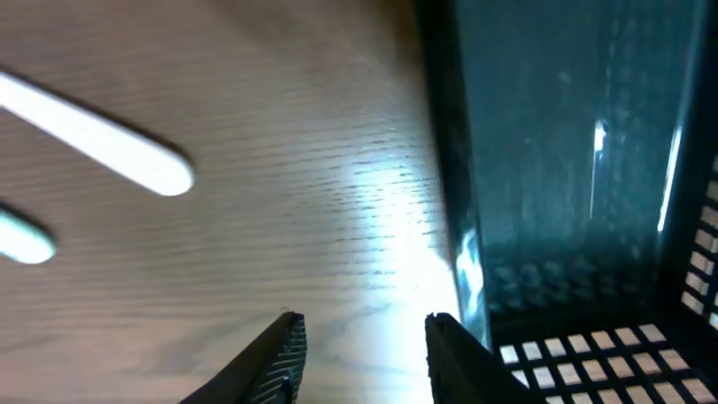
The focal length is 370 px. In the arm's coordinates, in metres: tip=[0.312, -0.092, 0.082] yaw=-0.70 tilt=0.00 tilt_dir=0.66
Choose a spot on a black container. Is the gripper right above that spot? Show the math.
Black container: pixel (572, 82)
Spot straight below the gripper: (360, 189)
Gap right in the image: about 0.087 m
Gap up in the image: about 0.052 m
Image right, in the arm's axes = (cos(yaw), sin(yaw)) = (cos(-0.70), sin(-0.70)) = (0.765, -0.644)
Image up, in the arm's axes = (-sin(yaw), cos(yaw)) = (0.644, 0.765)
Move = gap right * image right + gap up * image up = 0.087 * (0.765, -0.644) + 0.052 * (0.644, 0.765) = (0.100, -0.016) m
Target = tip + move = (0.312, -0.092) + (0.100, -0.016) = (0.412, -0.108) m
Distance to move = sqrt(0.100^2 + (-0.016)^2) = 0.101 m
Lined up (within 0.02 m)? 0.101 >= 0.02, so no
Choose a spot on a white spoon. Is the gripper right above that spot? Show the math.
White spoon: pixel (136, 156)
Spot straight below the gripper: (360, 189)
Gap right in the image: about -0.104 m
Gap up in the image: about 0.017 m
Image right, in the arm's axes = (cos(yaw), sin(yaw)) = (cos(-0.70), sin(-0.70)) = (0.765, -0.644)
Image up, in the arm's axes = (-sin(yaw), cos(yaw)) = (0.644, 0.765)
Move = gap right * image right + gap up * image up = -0.104 * (0.765, -0.644) + 0.017 * (0.644, 0.765) = (-0.069, 0.080) m
Target = tip + move = (0.312, -0.092) + (-0.069, 0.080) = (0.243, -0.012) m
Distance to move = sqrt((-0.069)^2 + 0.080^2) = 0.106 m
Lined up (within 0.02 m)? 0.106 >= 0.02, so no
